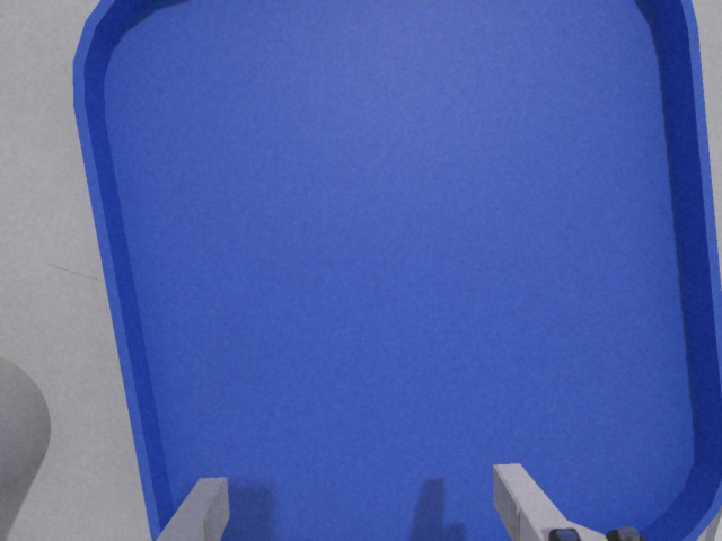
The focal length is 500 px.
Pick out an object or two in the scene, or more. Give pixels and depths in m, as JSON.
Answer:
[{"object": "tray", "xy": [410, 259], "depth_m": 0.223}]

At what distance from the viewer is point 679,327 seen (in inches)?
9.10

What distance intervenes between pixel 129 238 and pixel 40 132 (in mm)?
59

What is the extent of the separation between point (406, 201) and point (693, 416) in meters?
0.17

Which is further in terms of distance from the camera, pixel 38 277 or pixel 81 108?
pixel 38 277

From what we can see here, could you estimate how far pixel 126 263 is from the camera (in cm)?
21.2

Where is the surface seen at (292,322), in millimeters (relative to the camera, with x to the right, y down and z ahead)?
(-30, 23, 222)

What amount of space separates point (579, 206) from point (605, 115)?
0.04 m

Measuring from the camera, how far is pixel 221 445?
0.734ft

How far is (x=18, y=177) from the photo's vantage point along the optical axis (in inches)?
8.44

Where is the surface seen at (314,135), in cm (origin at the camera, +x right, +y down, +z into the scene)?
(-2.0, -5.9, 21.7)

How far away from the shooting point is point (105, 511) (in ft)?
0.74

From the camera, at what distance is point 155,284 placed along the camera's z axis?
21.7cm

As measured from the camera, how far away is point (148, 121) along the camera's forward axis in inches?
8.38

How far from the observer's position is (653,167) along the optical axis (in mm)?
226

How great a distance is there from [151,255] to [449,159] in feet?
0.45
